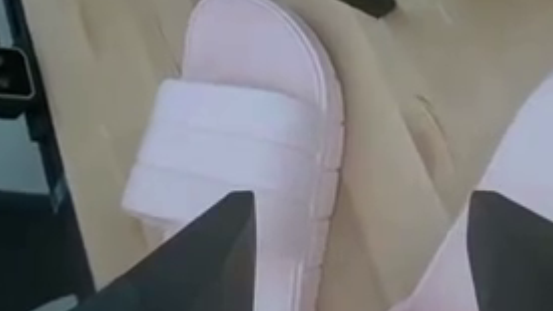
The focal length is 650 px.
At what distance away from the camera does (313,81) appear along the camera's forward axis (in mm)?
307

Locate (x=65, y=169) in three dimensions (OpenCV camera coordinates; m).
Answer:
(-0.144, 0.009, 0.457)

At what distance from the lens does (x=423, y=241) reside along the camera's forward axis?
297 mm

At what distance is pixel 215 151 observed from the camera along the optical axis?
0.306 metres

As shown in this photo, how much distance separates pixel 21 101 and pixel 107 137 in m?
0.079

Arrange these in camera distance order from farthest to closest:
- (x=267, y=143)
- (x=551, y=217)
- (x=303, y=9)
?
(x=303, y=9) → (x=267, y=143) → (x=551, y=217)

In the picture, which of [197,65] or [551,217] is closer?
[551,217]

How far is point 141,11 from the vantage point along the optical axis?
0.418 metres

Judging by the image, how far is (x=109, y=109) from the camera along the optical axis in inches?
17.01

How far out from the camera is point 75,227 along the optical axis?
44.7cm

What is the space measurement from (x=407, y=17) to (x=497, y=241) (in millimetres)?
229

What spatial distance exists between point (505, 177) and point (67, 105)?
0.317 meters

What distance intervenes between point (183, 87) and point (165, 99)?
0.012 meters

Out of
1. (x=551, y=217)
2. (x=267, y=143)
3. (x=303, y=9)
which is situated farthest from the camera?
(x=303, y=9)

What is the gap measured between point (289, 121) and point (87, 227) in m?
0.201

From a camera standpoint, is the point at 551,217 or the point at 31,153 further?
the point at 31,153

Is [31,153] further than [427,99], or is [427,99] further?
[31,153]

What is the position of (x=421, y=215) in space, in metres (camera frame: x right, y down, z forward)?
(0.067, 0.027, 0.298)

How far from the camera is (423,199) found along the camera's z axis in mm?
298

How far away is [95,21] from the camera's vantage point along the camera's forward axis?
0.446 m

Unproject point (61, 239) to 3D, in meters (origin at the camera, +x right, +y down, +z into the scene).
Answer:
(-0.145, 0.056, 0.455)

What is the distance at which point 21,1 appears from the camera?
0.502 meters

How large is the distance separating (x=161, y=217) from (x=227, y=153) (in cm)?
4.4
